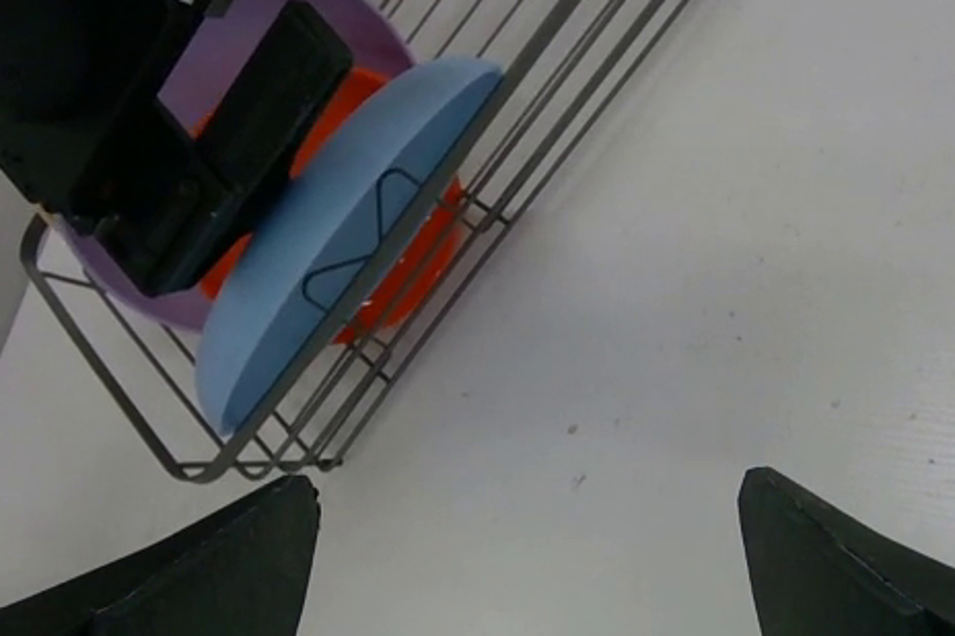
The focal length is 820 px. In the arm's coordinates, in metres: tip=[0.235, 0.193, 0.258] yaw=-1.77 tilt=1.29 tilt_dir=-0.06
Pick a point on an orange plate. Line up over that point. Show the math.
Orange plate: pixel (431, 252)
Going straight down, the gripper lands at: (785, 611)
Offset right in the image ≈ -0.154 m
Offset up in the image ≈ 0.189 m
Image right, in the arm's axes = (cos(yaw), sin(yaw)) = (cos(-1.77), sin(-1.77)) = (-0.198, -0.980)
Image up, in the arm's axes = (-sin(yaw), cos(yaw)) = (0.980, -0.198)
Move = offset right · image right + offset up · image up = -0.154 · (-0.198, -0.980) + 0.189 · (0.980, -0.198) = (0.216, 0.113) m
Goal = tip + move = (0.235, 0.193) + (0.216, 0.113) = (0.451, 0.306) m
Length of the move = √(0.216² + 0.113²) = 0.244 m
Already lined up (within 0.02 m)? 0.244 ≥ 0.02, so no
